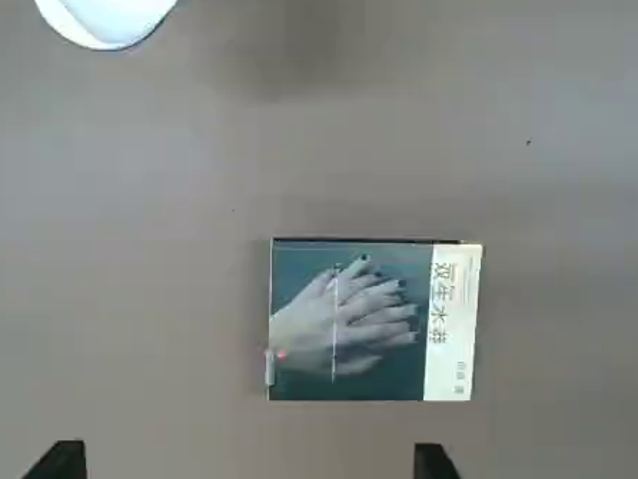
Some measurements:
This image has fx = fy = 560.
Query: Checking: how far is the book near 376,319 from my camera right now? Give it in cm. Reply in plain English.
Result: Measured from the camera, the book near 376,319 is 56.0 centimetres away.
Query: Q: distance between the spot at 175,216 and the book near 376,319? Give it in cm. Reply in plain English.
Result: A string stretched from the spot at 175,216 to the book near 376,319 would measure 23.0 centimetres.
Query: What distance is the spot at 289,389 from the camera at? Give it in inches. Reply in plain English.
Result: The range from the camera to the spot at 289,389 is 21.8 inches.
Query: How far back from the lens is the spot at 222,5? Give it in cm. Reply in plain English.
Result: From where the picture was taken, the spot at 222,5 is about 54.1 centimetres away.
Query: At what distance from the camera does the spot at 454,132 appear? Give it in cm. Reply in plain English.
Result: The spot at 454,132 lies at roughly 56.3 centimetres from the camera.
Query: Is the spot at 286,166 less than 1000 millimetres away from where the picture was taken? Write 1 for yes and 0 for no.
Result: 1
